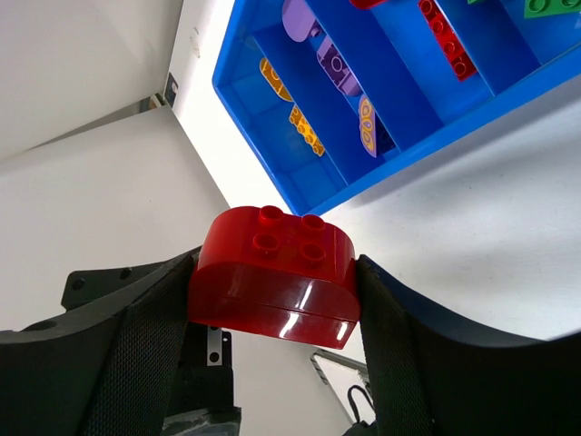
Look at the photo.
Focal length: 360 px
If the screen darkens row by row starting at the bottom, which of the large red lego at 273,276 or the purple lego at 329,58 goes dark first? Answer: the large red lego
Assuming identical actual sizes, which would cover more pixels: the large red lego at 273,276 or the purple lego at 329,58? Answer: the large red lego
